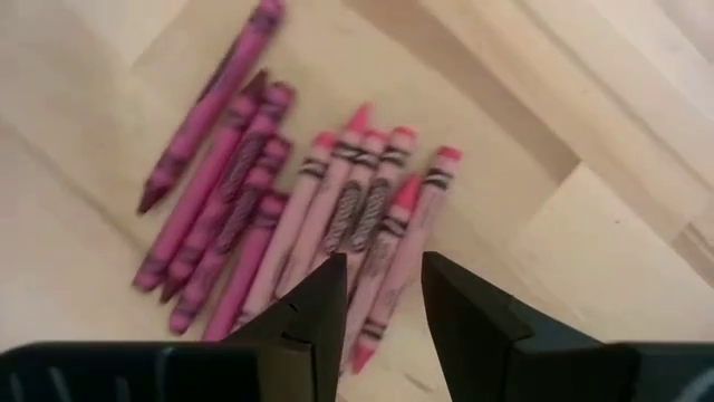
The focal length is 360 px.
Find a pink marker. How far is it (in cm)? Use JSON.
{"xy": [440, 174], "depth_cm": 13.5}
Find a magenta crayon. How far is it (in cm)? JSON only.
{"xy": [279, 94], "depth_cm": 13.1}
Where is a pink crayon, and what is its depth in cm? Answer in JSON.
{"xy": [221, 323], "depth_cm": 13.1}
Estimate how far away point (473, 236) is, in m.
0.137
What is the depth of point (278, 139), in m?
0.133
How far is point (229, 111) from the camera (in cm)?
13.3
